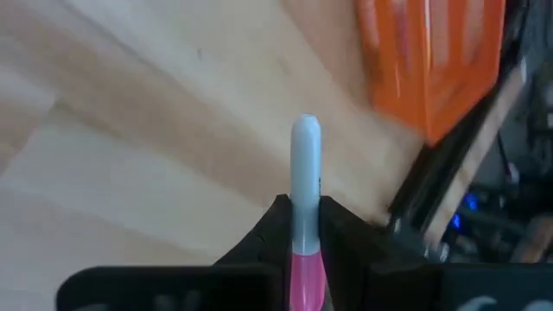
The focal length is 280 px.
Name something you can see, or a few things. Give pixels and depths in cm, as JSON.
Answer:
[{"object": "white barrel", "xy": [304, 155], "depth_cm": 9.3}]

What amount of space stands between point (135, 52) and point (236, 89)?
56mm

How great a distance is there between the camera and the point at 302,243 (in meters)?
0.098

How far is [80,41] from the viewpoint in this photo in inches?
4.70

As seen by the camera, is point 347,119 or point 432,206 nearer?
point 347,119

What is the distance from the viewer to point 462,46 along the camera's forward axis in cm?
24.7

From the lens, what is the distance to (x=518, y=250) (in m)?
1.207

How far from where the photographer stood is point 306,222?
9.6 cm

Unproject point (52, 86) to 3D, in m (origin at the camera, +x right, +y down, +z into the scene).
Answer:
(-0.096, -0.030, 0.118)

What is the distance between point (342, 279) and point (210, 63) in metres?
0.128

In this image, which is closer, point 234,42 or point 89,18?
point 89,18

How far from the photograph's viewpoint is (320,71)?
202 mm

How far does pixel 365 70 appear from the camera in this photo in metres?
0.229

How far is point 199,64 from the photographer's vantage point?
0.496ft

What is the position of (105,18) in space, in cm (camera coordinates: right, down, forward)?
(-7.6, -6.1, 12.2)

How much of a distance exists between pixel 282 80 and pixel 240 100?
0.108 feet

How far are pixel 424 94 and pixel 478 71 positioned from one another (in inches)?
4.22

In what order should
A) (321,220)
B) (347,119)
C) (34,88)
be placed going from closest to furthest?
(321,220) < (34,88) < (347,119)
